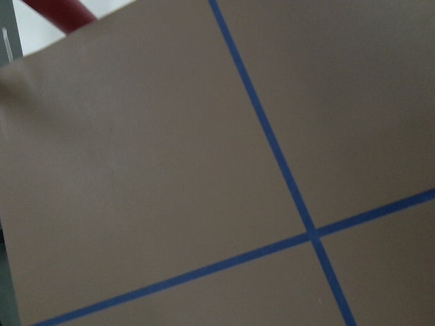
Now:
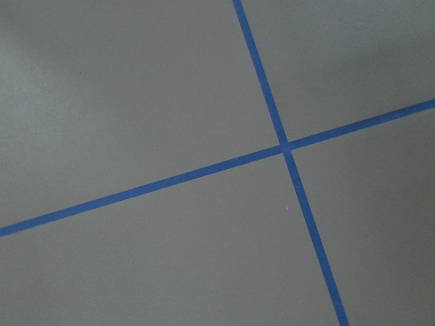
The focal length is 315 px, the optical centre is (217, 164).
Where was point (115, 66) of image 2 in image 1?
[142, 163]
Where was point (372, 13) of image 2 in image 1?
[398, 77]
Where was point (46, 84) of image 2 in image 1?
[86, 185]
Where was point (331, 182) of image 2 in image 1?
[368, 271]
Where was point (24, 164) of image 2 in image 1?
[72, 261]
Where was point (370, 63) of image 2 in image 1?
[401, 134]
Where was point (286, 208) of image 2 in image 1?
[319, 301]
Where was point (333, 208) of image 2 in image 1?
[373, 300]
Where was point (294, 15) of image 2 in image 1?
[310, 92]
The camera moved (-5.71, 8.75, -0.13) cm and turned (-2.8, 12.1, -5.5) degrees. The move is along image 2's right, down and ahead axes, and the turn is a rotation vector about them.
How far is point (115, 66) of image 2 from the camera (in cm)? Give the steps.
Same point in image 1: (142, 163)
Lens distortion: small
Without the rotation = (142, 163) rotated by (2.8, -12.1, 5.5) degrees = (68, 136)
Shift in y = 136 - 66 = 70 px
Pixels from centre = 136 - 164 = -28 px
Depth = (focal length × move down - pixels from centre × move ahead) / shift = (315 × 8.75 - (-28) × (-0.13)) / 70 = (2756.25 - 3.64) / 70 = 2752.61 / 70 = 39.3 cm
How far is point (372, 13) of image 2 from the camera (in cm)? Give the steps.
Same point in image 1: (398, 77)
Lens distortion: small
Without the rotation = (398, 77) rotated by (2.8, -12.1, 5.5) degrees = (327, 82)
Shift in y = 82 - 13 = 69 px
Pixels from centre = 82 - 164 = -82 px
Depth = (focal length × move down - pixels from centre × move ahead) / shift = (315 × 8.75 - (-82) × (-0.13)) / 69 = (2756.25 - 10.66) / 69 = 2745.59 / 69 = 39.8 cm
